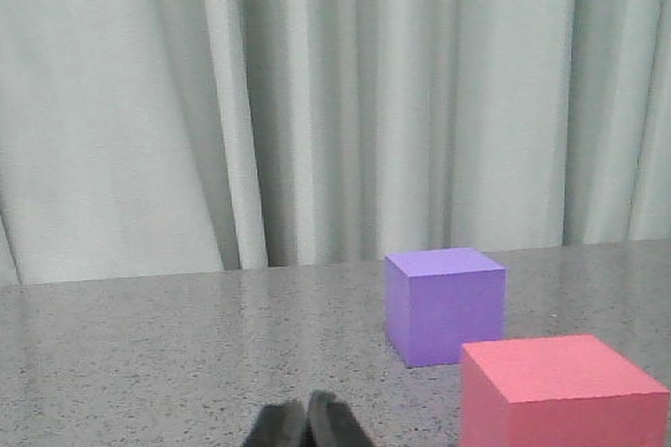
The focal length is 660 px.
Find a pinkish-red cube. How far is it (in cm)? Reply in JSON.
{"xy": [563, 424], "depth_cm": 24.1}
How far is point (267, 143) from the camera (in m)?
0.650
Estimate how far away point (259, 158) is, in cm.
65.3
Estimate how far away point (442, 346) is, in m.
0.411
